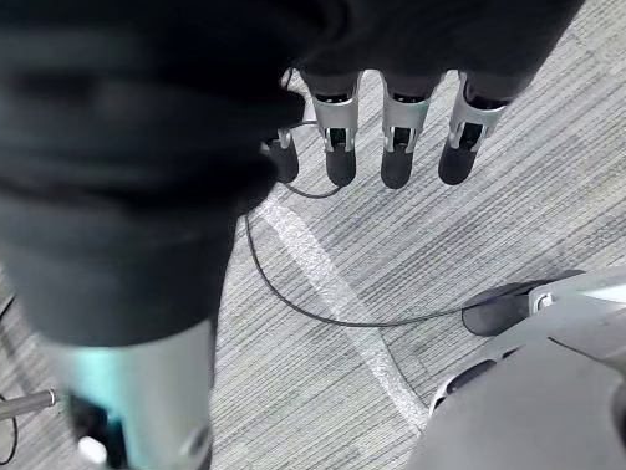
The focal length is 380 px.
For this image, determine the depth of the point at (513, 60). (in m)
Roughly 0.080 m
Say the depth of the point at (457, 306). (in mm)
Roughly 571 mm
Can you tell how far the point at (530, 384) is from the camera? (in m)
Roughly 0.130 m
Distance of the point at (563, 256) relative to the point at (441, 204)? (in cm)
Roughly 18.9 cm
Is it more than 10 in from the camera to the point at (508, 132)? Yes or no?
Yes
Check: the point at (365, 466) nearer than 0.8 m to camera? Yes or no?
Yes
